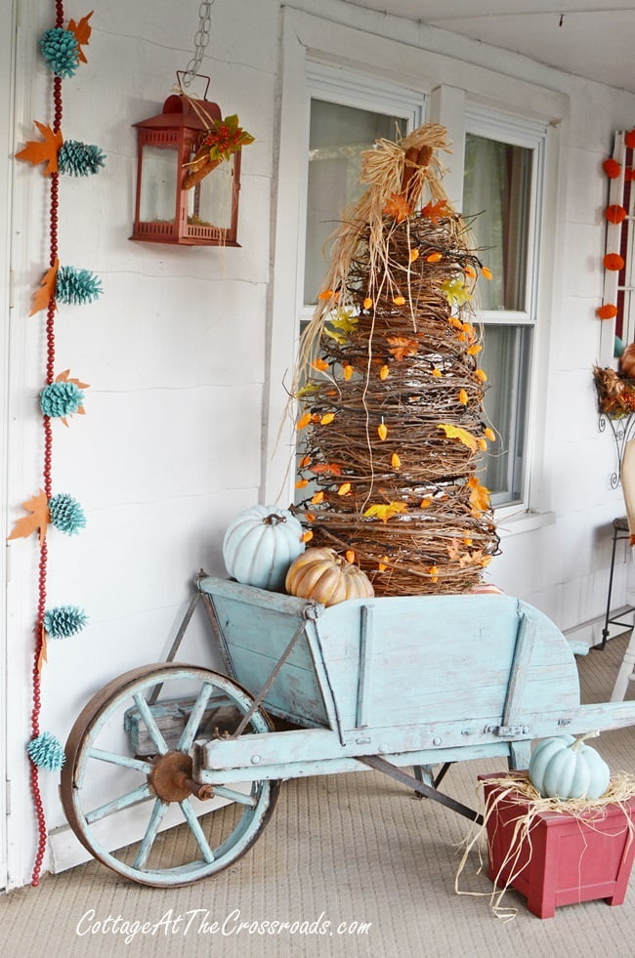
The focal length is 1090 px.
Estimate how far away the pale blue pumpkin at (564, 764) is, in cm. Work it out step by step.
Opposite edges: (528, 768), (609, 768)
Physical size: about 19.1 cm
Apparent size = 609 - 528 = 81 px
Depth = focal length * physical size / apparent size = 1090 * 19.1 / 81 = 257.0 cm
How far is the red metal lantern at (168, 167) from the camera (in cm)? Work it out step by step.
Opposite edges: (183, 93), (183, 246)
Physical size: about 35.9 cm
Apparent size = 246 - 93 = 153 px
Depth = focal length * physical size / apparent size = 1090 * 35.9 / 153 = 255.8 cm
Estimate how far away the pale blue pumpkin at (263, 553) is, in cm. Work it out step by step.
Opposite edges: (262, 505), (262, 589)
Physical size: about 20.7 cm
Apparent size = 589 - 505 = 84 px
Depth = focal length * physical size / apparent size = 1090 * 20.7 / 84 = 268.6 cm
